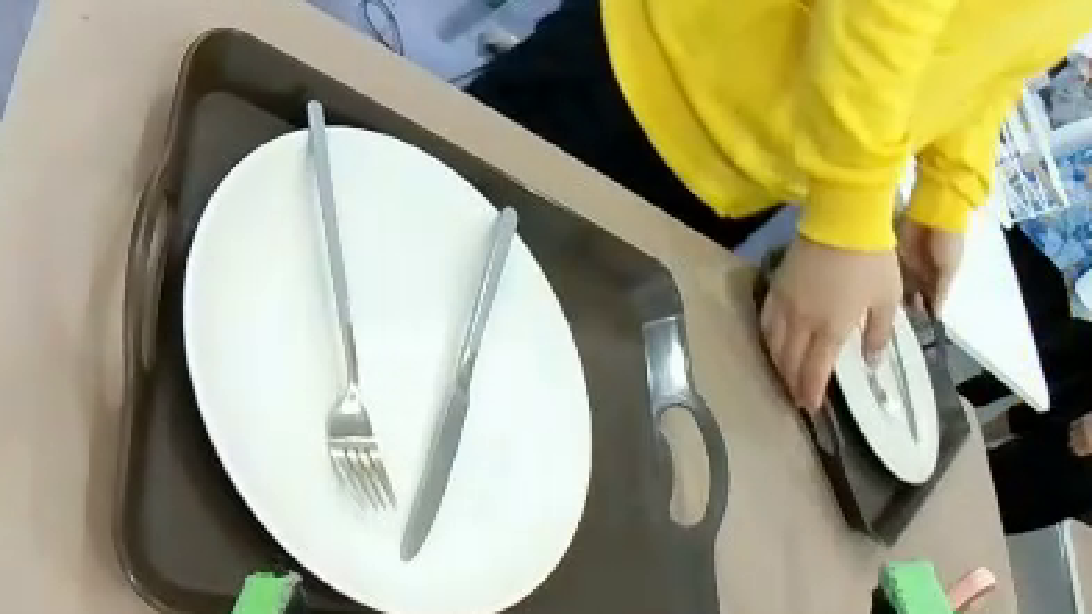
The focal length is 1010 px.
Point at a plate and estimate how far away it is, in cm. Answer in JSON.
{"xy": [259, 315], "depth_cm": 43.6}
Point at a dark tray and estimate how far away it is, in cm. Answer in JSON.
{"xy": [629, 604], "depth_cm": 58.1}
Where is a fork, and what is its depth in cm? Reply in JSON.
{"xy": [351, 440], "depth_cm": 45.2}
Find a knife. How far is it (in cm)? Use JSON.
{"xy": [445, 445], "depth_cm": 49.8}
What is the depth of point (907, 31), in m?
0.648
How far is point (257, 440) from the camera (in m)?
0.408
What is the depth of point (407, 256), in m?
0.521
